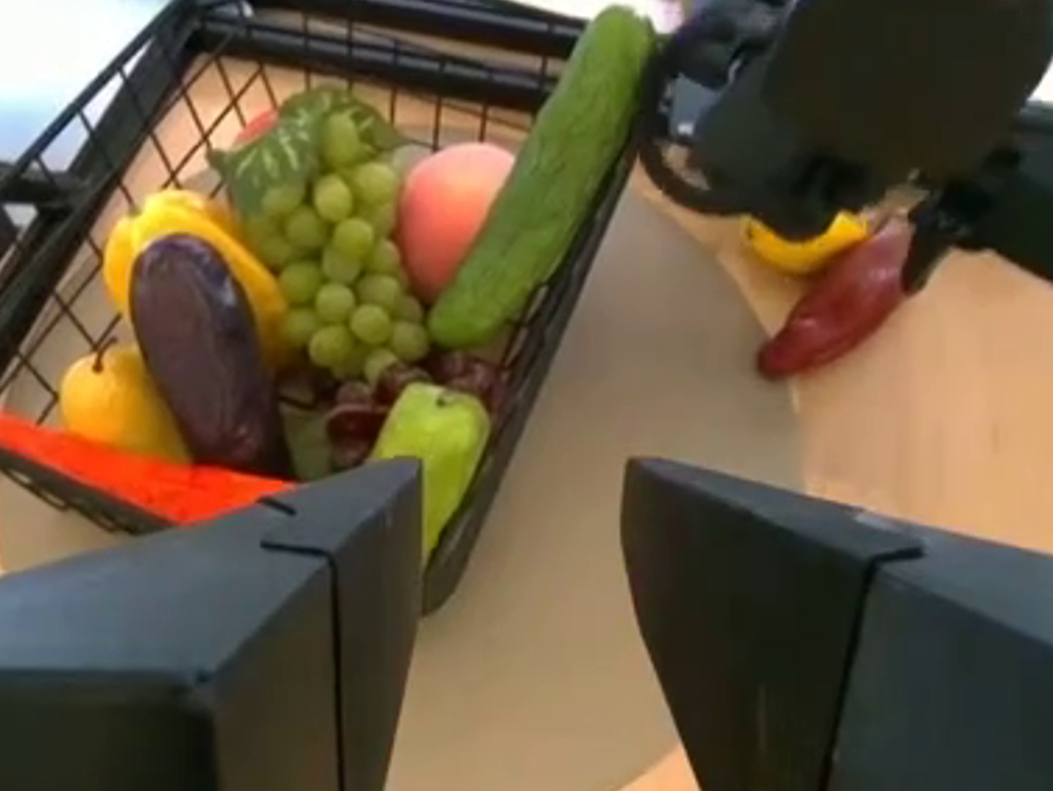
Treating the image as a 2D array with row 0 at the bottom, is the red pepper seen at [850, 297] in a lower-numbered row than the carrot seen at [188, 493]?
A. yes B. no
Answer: B
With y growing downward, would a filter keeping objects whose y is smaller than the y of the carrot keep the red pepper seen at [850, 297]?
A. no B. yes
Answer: B
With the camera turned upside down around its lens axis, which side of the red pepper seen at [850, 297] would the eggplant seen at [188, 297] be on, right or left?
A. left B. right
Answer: B
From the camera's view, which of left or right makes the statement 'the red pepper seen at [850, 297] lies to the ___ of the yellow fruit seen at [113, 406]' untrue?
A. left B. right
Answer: A
